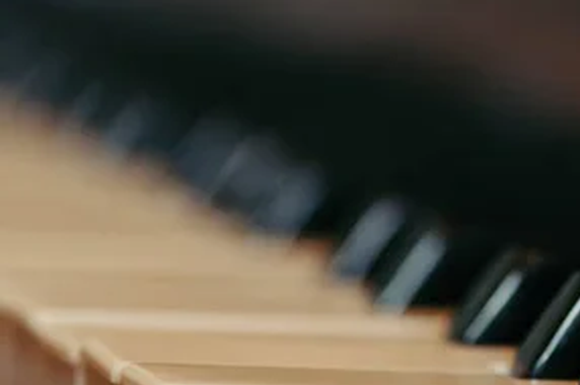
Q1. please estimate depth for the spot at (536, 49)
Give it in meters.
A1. That's 0.49 m.

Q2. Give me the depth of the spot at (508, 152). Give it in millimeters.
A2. 481 mm from the camera.

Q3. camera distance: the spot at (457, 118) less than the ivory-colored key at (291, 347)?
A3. no

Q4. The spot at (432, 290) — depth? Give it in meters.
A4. Roughly 0.42 m.

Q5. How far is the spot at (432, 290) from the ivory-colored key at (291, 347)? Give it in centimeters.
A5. Estimated: 3 cm.

